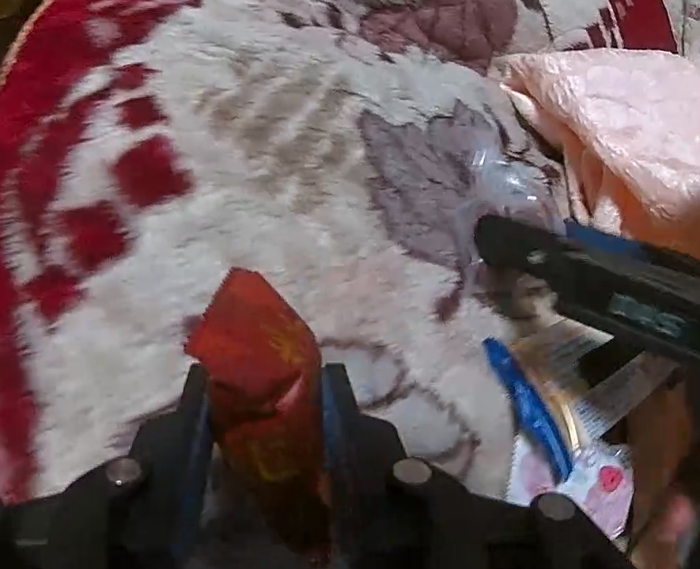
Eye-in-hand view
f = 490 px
What's the distance to the surface at column 50, row 386 from the camera position in centimeters? No need to be exact.
13 cm.
What's farther from the viewpoint: the surface at column 177, row 77 or the floral fleece blanket near column 273, row 25?
The floral fleece blanket near column 273, row 25, it's more distant.
Does the surface at column 493, row 210 lie beyond 40 cm of the camera? (Y/N)
N.
For the log: distance between the surface at column 133, row 515 and the floral fleece blanket near column 273, row 25 in centimeters? No need to be exact.
Looks like 25 cm.
I'd like the distance from the camera to the surface at column 85, row 62. I need it in centimeters. No need to be exact.
Estimated at 18 cm.
How far is it from the surface at column 493, row 210 over to the surface at column 17, row 338 in centimeters? No need to be exact.
That's roughly 20 cm.
How far into the scene is the surface at column 394, row 282, counting from the camera in centimeters? No need to be exact.
20 cm from the camera.
